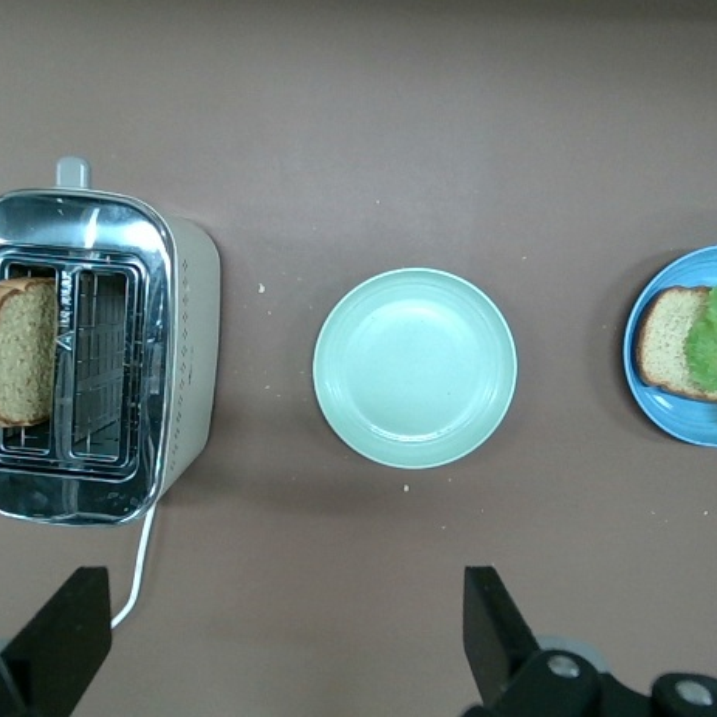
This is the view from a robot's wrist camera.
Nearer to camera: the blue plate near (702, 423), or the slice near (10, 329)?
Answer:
The slice
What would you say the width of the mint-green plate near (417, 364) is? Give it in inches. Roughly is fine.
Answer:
Roughly 8 in
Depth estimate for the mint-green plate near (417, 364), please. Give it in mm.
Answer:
Roughly 603 mm
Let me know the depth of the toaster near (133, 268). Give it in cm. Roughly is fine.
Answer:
Roughly 42 cm
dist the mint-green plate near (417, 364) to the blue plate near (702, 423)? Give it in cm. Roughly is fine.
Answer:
Roughly 29 cm
